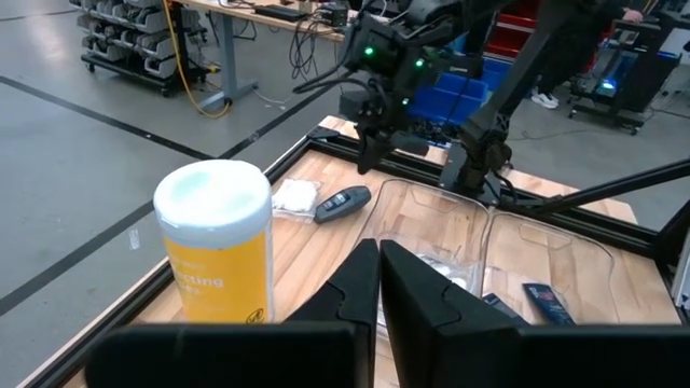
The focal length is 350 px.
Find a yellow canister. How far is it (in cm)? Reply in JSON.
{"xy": [211, 197], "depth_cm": 32.2}
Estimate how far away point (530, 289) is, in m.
0.55
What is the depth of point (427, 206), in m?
0.70
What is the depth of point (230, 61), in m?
2.74
